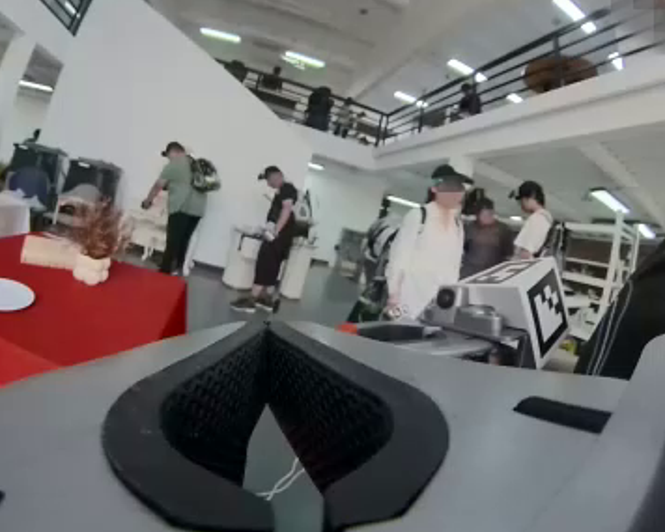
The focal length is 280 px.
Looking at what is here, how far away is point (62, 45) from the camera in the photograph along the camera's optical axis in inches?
73.85

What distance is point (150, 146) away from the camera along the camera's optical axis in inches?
113.74

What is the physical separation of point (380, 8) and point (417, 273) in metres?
6.51

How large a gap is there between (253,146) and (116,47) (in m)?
2.50

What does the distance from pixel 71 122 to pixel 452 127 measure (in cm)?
527.7

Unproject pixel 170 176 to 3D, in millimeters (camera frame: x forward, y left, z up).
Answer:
(2416, 1605, 851)

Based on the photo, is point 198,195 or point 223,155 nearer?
point 198,195

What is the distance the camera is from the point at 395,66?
5.65 meters

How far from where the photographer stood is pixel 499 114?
2874 millimetres

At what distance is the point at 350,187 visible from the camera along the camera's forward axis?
6.19 metres

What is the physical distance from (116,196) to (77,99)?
5.073 ft

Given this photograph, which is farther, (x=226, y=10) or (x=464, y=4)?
(x=226, y=10)

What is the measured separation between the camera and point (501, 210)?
5.00 metres

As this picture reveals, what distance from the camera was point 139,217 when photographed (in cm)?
294.4

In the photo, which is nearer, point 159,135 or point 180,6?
point 159,135

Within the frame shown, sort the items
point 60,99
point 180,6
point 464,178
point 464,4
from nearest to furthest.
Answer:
point 464,178 → point 60,99 → point 464,4 → point 180,6

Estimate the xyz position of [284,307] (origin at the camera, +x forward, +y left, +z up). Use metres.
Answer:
(3.515, 0.565, -0.512)

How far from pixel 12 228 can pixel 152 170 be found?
2.18 metres

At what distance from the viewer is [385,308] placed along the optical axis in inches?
62.79

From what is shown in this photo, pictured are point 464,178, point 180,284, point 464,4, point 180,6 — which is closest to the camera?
point 180,284

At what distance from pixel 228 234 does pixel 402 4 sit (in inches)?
238.82

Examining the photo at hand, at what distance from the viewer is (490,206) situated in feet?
10.76

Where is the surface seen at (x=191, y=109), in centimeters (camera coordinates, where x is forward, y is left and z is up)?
(297.8, 180.3, 201.9)
